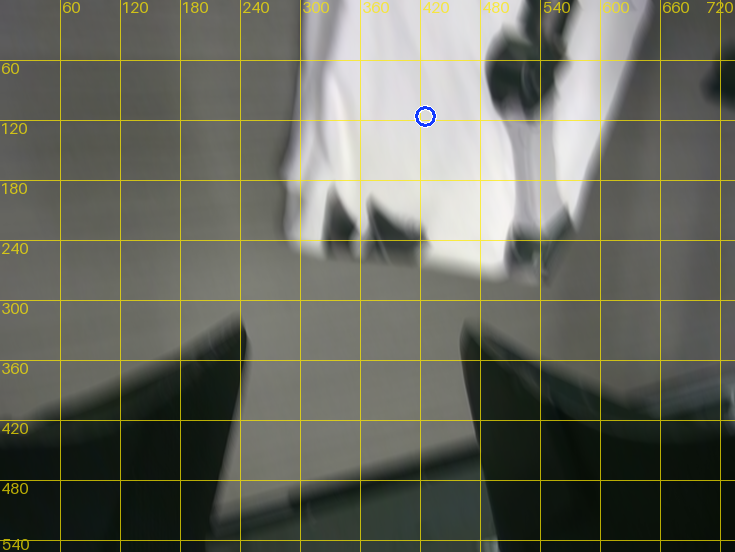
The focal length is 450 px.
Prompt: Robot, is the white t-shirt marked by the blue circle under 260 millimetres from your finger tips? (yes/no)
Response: Yes.

